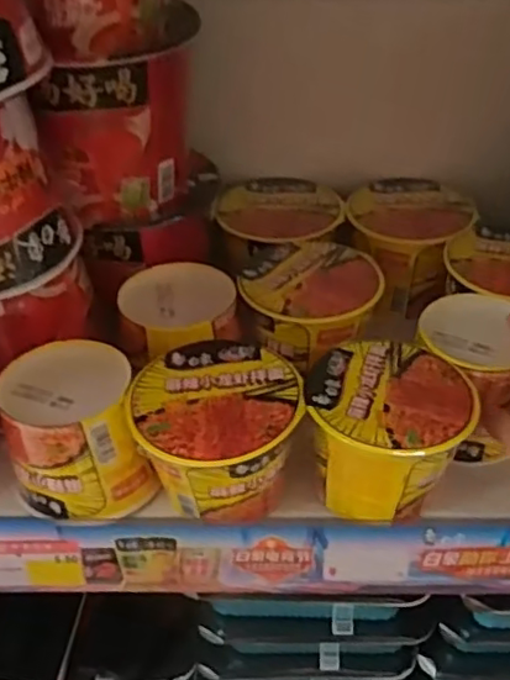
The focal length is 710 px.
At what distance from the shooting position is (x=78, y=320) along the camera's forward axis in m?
0.49

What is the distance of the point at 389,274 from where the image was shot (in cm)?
57.3

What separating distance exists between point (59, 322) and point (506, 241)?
326mm

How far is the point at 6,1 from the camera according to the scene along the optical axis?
0.39 meters

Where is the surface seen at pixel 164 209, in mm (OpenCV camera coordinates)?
(-61, -85, 538)

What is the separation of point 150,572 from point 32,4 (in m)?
0.33

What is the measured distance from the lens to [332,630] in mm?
498

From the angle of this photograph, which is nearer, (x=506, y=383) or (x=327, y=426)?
(x=327, y=426)

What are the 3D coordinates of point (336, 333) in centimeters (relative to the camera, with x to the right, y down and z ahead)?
(5.6, 0.0, 48.8)

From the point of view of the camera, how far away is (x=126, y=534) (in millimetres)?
431

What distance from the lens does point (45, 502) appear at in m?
0.43

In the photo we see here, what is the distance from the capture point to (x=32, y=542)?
0.43 m

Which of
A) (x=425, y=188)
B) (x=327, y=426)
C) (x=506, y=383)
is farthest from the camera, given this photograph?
(x=425, y=188)

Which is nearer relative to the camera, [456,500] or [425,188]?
[456,500]

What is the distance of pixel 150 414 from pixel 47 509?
97mm

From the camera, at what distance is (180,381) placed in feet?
1.38

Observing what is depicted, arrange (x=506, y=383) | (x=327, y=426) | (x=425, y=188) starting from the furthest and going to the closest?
1. (x=425, y=188)
2. (x=506, y=383)
3. (x=327, y=426)

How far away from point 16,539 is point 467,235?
0.38m

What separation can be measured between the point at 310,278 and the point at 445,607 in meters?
0.26

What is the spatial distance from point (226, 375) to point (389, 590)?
173 mm

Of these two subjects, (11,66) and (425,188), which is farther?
(425,188)

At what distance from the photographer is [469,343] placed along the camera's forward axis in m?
0.46

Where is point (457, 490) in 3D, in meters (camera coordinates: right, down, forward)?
(0.136, 0.102, 0.460)
